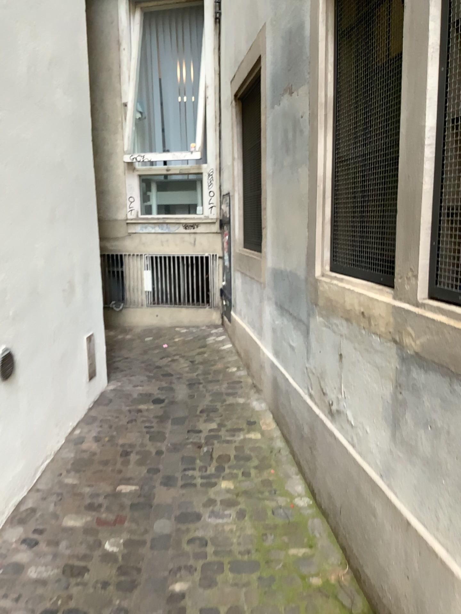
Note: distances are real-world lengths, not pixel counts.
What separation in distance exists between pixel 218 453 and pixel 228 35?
11.5ft

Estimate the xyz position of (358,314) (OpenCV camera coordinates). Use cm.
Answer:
(46, 5, 186)

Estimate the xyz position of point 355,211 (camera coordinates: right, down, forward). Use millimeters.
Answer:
(517, -367, 2121)

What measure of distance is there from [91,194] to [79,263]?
1.92 ft

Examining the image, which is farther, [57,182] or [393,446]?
[57,182]

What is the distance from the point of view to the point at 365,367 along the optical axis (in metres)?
1.80

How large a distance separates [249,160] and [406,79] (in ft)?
9.10

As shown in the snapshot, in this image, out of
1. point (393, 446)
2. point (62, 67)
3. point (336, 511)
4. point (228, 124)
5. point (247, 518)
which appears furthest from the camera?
point (228, 124)

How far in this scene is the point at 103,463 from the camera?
2762 mm

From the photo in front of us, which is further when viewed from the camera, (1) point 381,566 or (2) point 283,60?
(2) point 283,60

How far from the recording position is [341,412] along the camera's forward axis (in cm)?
214

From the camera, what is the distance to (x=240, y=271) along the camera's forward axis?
14.4 feet

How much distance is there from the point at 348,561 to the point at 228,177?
3404 millimetres

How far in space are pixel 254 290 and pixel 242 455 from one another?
4.66 feet

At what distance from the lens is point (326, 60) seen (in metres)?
2.13

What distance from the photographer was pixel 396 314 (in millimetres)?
1556

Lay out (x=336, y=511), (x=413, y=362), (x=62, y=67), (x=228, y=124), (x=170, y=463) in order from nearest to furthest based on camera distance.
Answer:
(x=413, y=362), (x=336, y=511), (x=170, y=463), (x=62, y=67), (x=228, y=124)

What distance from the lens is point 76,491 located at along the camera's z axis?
2.50m

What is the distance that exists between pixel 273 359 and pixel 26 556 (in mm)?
1704

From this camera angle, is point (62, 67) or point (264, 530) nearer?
point (264, 530)

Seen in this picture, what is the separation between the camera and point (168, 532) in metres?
2.22

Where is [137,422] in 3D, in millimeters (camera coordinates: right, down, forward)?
(-583, 768, 3248)

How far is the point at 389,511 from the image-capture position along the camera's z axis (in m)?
1.62
